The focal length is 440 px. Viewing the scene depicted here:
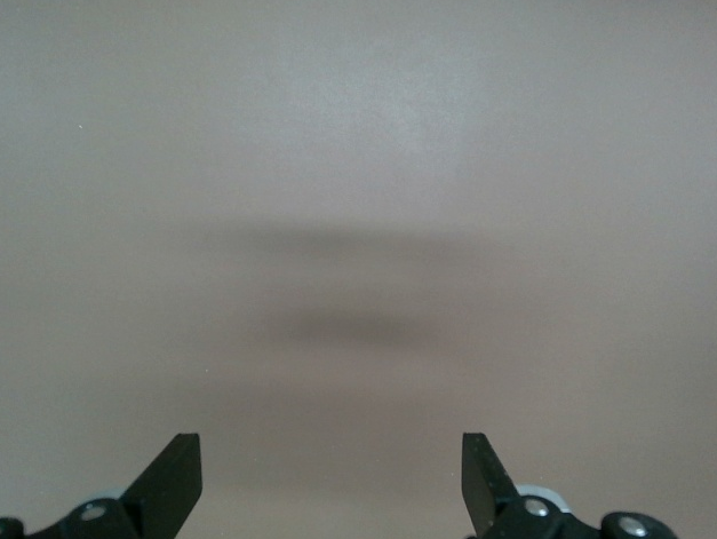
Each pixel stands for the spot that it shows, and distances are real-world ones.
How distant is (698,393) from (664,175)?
251mm

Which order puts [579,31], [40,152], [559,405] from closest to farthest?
[579,31] → [40,152] → [559,405]

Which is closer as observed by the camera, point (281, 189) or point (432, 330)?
point (281, 189)

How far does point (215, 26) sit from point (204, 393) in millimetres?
385

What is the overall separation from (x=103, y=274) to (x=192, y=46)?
0.836 feet

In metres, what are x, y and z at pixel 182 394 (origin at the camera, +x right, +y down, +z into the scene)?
(-0.203, 0.144, 0.509)

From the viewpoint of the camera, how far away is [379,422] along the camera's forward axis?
0.51 metres

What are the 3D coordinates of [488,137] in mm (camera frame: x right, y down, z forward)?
(129, -130, 438)

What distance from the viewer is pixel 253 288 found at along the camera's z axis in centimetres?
47.9

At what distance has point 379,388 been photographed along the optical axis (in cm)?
50.1

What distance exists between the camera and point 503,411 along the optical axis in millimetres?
504

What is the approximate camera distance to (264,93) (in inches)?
17.08

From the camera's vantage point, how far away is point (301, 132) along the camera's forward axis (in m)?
0.44

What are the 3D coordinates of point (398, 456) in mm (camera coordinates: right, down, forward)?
(47, 221, 520)

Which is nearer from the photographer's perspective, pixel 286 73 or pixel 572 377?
pixel 286 73

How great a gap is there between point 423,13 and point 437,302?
28.4cm

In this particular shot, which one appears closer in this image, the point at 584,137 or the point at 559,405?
the point at 584,137

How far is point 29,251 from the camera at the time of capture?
1.561ft

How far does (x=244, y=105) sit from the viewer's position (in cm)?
43.7

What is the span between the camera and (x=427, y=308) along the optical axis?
478mm

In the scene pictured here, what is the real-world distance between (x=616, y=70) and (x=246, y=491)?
2.007 feet

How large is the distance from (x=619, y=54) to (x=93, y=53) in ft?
1.66

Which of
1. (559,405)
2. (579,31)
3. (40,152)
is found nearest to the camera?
(579,31)
